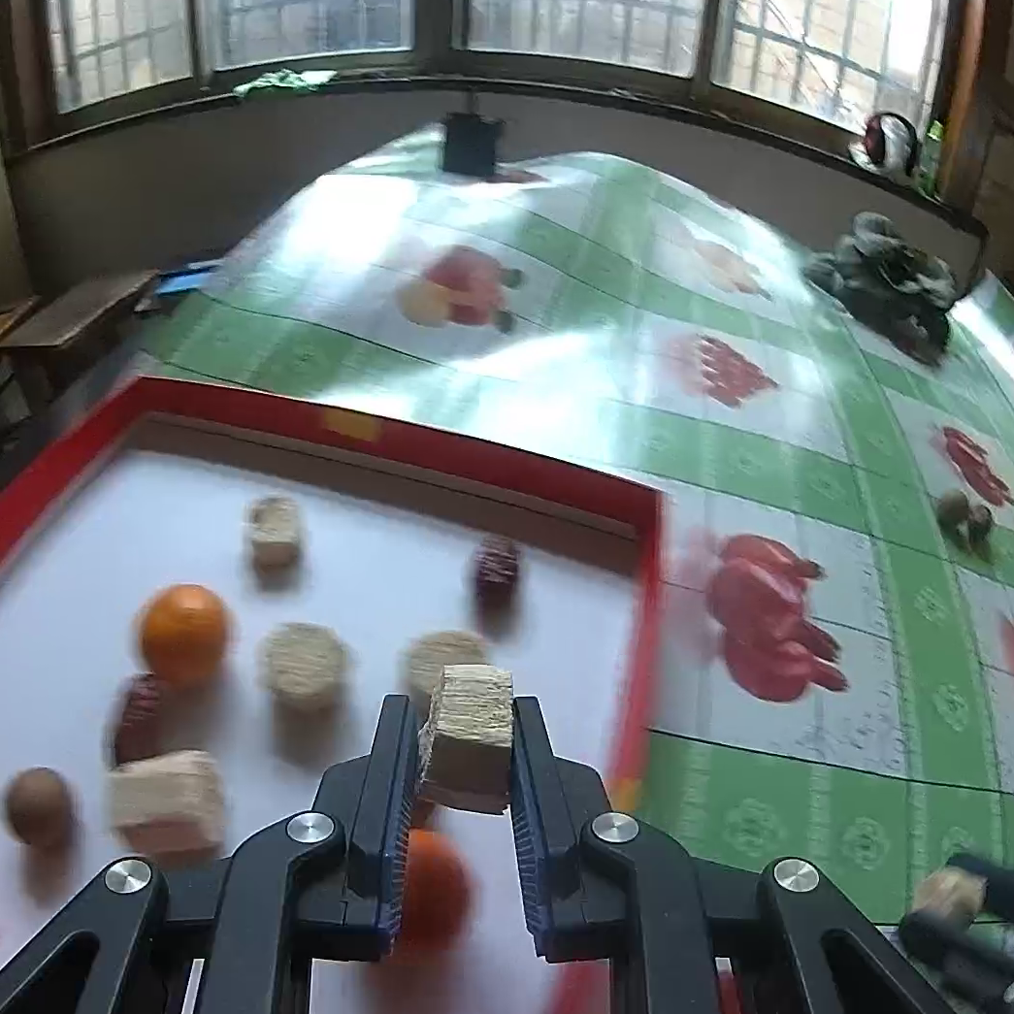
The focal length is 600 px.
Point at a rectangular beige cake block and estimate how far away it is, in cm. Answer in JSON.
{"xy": [466, 735], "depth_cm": 10.7}
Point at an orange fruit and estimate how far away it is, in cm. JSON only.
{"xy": [185, 626], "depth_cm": 16.9}
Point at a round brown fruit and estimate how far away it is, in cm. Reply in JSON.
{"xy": [35, 801], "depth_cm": 13.4}
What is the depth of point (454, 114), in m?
0.43
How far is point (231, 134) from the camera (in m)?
1.12
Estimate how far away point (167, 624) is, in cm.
16.8
